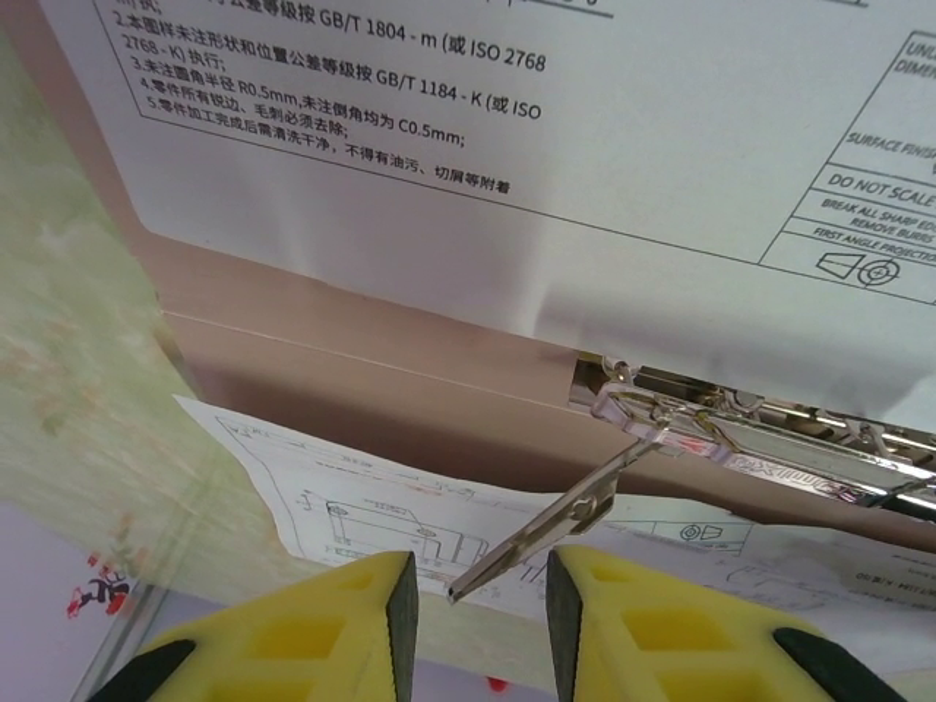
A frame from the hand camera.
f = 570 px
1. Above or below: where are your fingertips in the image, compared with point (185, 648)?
In the image, the fingertips are above point (185, 648).
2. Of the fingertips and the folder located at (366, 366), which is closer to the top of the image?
The folder located at (366, 366) is closer to the top edge than the fingertips.
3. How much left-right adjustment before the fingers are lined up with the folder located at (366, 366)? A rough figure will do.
Estimate: 0.03 metres left.
